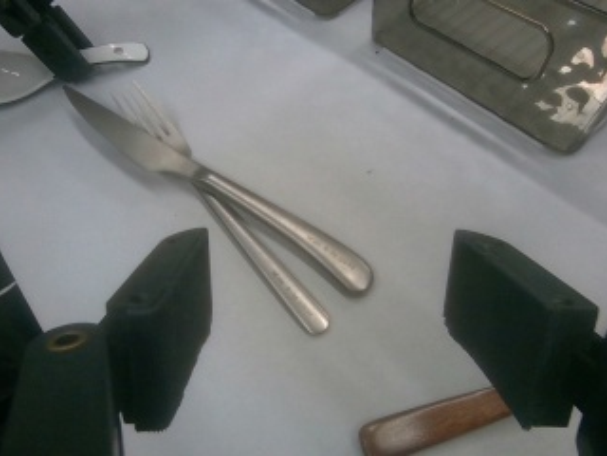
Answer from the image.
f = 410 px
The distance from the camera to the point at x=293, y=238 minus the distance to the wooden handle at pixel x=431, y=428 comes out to 2 in.
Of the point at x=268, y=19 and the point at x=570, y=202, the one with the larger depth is the point at x=268, y=19.
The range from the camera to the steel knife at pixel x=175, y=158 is 9 in.
